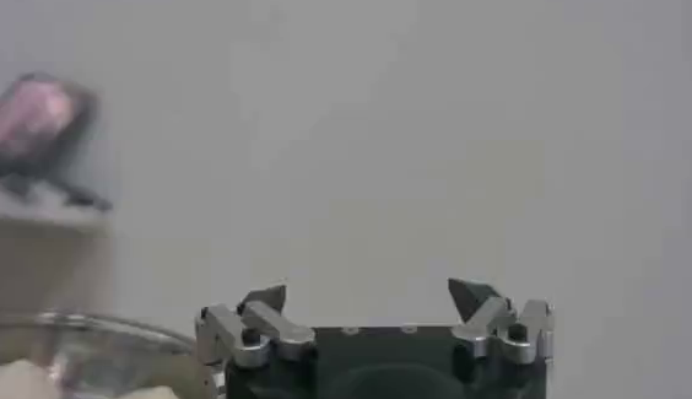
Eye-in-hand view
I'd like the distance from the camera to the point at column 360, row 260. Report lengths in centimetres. 56.1
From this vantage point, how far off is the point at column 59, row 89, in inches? 39.5
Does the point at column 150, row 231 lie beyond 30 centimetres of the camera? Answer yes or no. Yes.
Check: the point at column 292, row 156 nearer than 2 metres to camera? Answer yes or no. Yes.
